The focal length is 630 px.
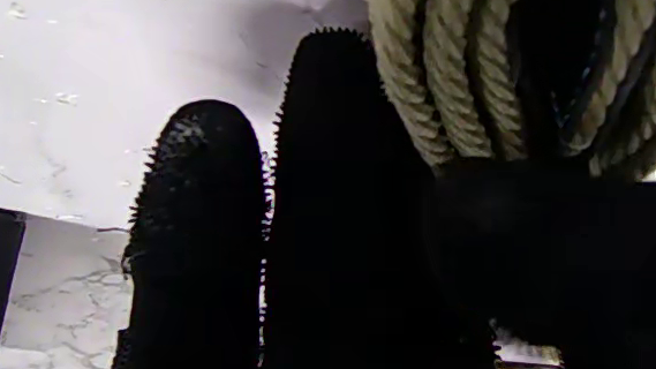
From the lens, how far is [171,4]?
4.89 inches

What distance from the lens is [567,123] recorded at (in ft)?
0.291

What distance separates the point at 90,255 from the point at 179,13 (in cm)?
13.1

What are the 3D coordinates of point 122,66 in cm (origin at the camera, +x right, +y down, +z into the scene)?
(-4.1, -2.5, 14.1)

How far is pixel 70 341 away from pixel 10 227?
14.2cm

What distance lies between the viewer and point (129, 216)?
0.678ft

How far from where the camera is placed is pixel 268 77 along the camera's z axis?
144mm

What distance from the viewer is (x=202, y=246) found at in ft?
0.346

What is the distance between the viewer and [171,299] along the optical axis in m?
0.106

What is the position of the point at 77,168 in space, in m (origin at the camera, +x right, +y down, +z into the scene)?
(-0.062, -0.005, 0.180)

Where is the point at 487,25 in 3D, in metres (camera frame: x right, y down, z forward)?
(0.020, -0.020, 0.076)

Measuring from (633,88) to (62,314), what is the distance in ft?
0.860

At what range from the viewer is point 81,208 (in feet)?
0.658

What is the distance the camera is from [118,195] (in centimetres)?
19.4

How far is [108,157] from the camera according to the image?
0.175 m
